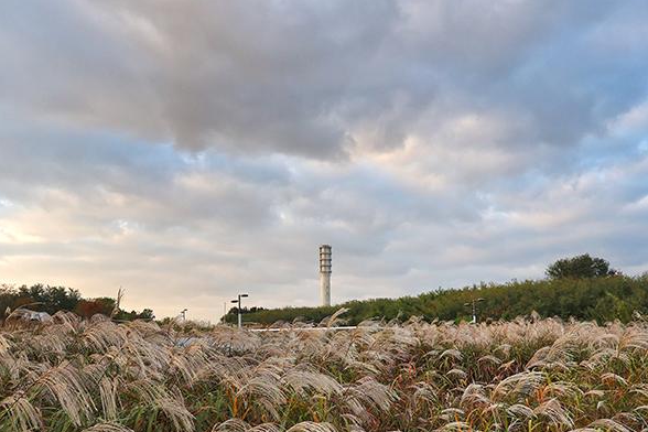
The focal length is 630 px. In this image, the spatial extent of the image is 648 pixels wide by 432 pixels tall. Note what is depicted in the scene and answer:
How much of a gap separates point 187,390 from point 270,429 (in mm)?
1908

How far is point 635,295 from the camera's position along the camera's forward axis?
2053 centimetres

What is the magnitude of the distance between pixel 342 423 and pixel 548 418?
1616mm

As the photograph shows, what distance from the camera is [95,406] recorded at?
11.9ft

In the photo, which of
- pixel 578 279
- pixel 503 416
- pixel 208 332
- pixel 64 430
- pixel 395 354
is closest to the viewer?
pixel 64 430

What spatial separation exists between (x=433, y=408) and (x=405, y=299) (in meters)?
28.2

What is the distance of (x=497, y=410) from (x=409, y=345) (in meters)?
4.31

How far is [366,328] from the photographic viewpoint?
875cm

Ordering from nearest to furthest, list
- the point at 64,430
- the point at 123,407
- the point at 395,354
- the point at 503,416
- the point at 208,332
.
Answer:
the point at 64,430
the point at 123,407
the point at 503,416
the point at 395,354
the point at 208,332

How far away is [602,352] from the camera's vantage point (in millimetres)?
7629

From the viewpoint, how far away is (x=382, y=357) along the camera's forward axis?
21.8ft

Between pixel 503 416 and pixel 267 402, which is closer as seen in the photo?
pixel 267 402

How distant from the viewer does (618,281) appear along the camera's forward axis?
894 inches

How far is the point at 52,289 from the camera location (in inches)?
1193

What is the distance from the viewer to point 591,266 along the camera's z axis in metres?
39.7

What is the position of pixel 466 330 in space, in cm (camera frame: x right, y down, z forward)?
(252, 205, 1096)

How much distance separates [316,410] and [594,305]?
2045cm

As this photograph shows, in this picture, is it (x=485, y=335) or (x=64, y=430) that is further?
(x=485, y=335)

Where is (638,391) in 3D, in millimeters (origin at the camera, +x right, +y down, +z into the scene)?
(2955, 1664, 5754)

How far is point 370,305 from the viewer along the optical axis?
3568 centimetres

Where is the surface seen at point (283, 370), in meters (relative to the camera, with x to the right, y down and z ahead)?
(-0.28, 1.09, 4.27)

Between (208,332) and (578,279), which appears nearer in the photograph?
(208,332)

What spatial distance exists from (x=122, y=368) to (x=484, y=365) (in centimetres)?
588
